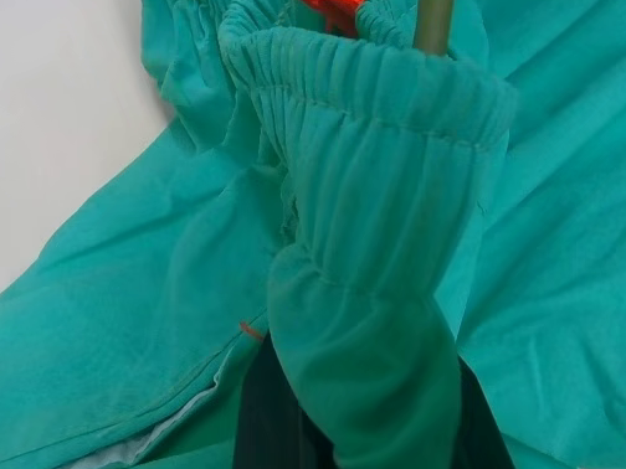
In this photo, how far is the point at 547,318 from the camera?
0.12 meters

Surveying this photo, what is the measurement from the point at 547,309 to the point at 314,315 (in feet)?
0.25

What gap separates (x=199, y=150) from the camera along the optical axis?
0.485 feet

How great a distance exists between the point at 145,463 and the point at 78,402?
0.03 m

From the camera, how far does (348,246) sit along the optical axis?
2.37 inches

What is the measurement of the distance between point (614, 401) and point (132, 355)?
113 millimetres

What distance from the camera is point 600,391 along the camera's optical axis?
111 millimetres

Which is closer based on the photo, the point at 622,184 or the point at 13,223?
the point at 622,184

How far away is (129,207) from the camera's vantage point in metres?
0.14

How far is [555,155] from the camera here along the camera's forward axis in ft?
0.41

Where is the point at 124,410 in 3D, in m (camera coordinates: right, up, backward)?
(-0.044, -0.041, -0.113)

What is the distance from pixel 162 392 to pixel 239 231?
0.04 m

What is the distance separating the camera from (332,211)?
0.198ft

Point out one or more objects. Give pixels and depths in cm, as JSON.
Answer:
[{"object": "gathered waistband", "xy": [371, 89], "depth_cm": 5.5}]

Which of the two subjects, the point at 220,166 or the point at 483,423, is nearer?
the point at 483,423

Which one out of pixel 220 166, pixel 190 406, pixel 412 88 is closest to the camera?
pixel 412 88

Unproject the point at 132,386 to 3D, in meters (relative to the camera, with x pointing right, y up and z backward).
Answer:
(-0.043, -0.037, -0.116)

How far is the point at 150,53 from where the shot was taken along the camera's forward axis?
176 mm
